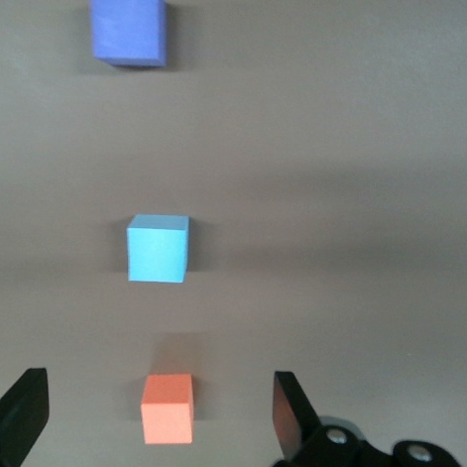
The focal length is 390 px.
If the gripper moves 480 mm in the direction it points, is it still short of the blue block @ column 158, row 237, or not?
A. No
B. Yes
A
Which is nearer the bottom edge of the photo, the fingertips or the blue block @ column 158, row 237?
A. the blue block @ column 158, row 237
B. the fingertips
B
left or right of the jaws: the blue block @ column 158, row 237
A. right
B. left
B
